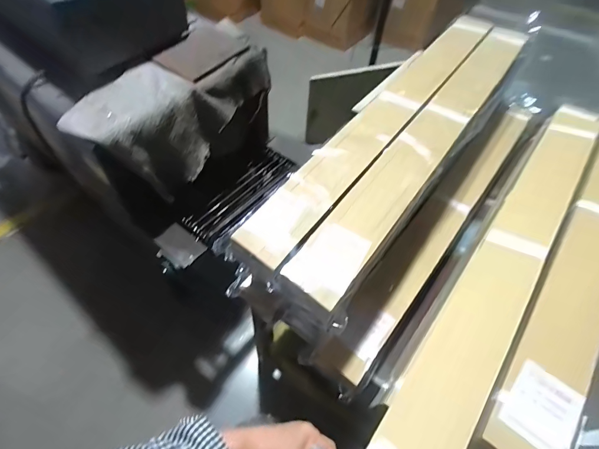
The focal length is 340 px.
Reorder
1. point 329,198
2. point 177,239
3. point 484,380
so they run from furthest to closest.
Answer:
point 177,239 > point 329,198 > point 484,380

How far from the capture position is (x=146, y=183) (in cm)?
85.2

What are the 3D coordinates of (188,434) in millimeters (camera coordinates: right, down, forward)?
(-129, 243, 377)

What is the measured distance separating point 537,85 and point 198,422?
257.1 centimetres

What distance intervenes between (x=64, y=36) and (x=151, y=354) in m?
1.210

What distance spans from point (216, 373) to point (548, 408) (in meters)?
1.146

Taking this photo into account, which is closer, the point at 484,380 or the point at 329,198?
the point at 484,380

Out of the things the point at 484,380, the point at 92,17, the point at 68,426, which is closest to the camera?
the point at 484,380

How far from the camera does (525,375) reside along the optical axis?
1.728ft

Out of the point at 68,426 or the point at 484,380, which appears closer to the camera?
the point at 484,380

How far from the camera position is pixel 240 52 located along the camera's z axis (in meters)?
0.883

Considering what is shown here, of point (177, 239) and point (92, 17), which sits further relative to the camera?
point (177, 239)

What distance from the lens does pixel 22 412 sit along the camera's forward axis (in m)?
1.187

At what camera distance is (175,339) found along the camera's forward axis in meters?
1.421

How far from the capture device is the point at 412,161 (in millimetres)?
662

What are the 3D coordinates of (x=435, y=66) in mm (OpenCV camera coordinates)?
(341, -403, 903)

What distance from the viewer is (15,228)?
1540 mm

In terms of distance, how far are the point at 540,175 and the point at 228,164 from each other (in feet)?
2.590

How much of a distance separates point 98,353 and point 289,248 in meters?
1.276

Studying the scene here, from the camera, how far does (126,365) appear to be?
1.366 metres

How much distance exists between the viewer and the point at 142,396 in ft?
4.483

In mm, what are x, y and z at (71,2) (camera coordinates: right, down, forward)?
(-451, -439, 621)

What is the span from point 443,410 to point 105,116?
2.690 feet
